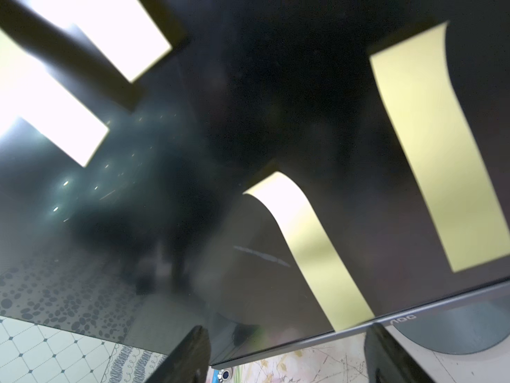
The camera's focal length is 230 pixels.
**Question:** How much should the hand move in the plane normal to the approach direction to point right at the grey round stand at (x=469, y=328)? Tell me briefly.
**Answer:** The gripper should go 0.237 m right and 0.178 m down.

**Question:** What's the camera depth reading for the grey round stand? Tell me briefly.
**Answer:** 0.301 m or so.

